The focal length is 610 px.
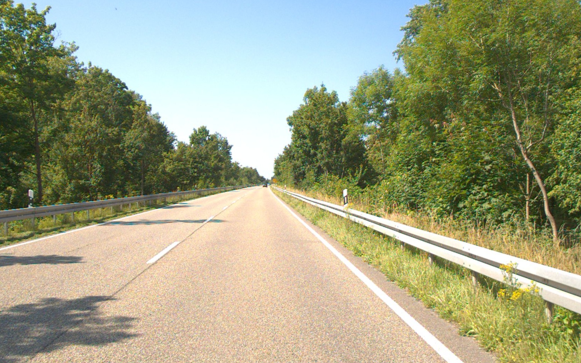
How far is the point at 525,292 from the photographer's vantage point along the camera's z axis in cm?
561

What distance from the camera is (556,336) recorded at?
544 centimetres

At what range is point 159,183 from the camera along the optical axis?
6987 cm

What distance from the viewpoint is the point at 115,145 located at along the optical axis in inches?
1764

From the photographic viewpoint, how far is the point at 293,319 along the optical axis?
696 cm

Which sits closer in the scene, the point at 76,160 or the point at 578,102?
the point at 578,102

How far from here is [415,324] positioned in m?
6.79

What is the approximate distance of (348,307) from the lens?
25.1ft

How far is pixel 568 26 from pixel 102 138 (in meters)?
33.1

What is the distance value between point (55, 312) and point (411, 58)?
15.7 m

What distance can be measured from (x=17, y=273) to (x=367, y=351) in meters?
7.01

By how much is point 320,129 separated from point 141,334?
5321 centimetres

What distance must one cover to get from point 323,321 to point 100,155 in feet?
122

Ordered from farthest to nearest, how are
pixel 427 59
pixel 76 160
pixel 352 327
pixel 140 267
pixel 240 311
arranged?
1. pixel 76 160
2. pixel 427 59
3. pixel 140 267
4. pixel 240 311
5. pixel 352 327

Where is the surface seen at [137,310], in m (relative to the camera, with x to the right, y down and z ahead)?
(-1.86, 1.49, 7.33)

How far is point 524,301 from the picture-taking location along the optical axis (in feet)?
18.3

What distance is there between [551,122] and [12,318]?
1320 centimetres

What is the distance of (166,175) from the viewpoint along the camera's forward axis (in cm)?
7011

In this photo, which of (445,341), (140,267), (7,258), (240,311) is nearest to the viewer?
(445,341)

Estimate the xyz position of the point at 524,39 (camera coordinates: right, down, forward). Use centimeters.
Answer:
(555, -322, 1458)

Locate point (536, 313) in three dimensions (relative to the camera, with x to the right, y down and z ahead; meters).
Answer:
(2.22, 1.13, 5.55)

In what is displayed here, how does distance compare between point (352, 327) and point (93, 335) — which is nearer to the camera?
point (93, 335)
